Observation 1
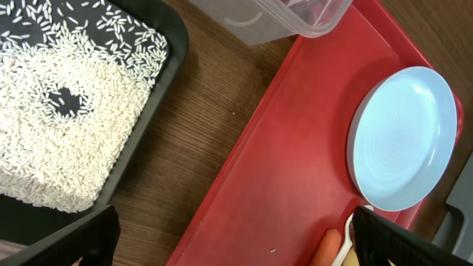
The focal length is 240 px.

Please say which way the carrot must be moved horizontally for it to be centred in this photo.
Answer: left
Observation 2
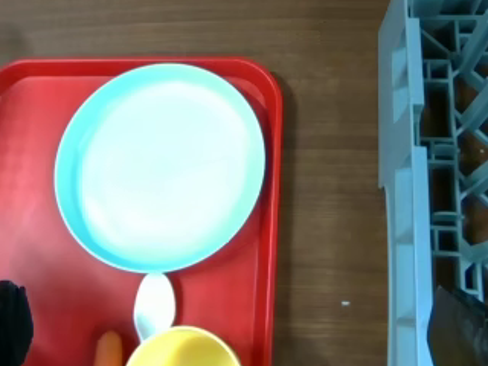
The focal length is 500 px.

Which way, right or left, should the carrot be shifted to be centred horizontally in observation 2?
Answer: right
